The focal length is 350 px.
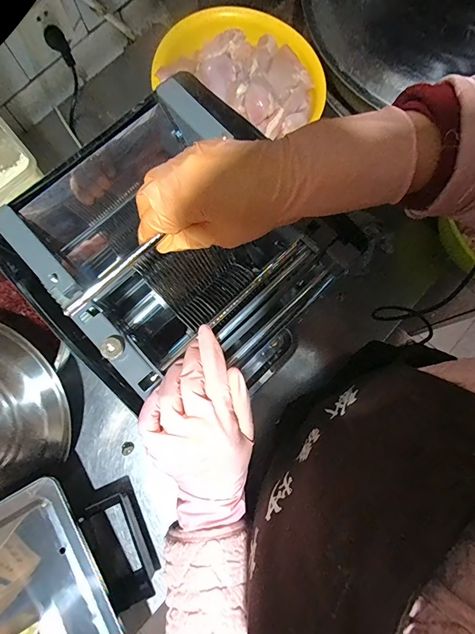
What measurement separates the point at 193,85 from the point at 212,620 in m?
0.494

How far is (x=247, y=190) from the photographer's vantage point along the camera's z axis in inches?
9.14

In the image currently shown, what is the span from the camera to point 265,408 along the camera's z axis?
59.4 centimetres

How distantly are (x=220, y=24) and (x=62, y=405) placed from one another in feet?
2.428

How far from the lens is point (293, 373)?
2.030 feet

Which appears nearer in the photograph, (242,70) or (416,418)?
(416,418)

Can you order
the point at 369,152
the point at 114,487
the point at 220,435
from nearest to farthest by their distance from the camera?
the point at 369,152
the point at 220,435
the point at 114,487

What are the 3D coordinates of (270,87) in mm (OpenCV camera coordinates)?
(57, -397, 606)

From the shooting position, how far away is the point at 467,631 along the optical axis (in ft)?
0.380

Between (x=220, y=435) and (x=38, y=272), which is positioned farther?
(x=38, y=272)

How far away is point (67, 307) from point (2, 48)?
619 mm

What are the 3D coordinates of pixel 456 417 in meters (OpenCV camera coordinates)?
(0.113, 0.051, 0.180)

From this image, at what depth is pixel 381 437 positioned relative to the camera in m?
0.212

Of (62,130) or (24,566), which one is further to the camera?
(62,130)

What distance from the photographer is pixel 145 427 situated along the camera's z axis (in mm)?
278

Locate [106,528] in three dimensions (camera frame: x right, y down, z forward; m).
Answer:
(-0.212, 0.341, 0.566)

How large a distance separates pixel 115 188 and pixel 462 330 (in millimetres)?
1529

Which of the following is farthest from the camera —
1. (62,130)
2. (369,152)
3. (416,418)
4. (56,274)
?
(62,130)

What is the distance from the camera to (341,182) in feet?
0.771

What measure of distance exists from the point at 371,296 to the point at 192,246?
1.508 feet

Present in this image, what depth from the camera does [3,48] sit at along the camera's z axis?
24.82 inches

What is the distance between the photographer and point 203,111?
1.200 ft

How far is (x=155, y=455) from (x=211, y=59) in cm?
68.4
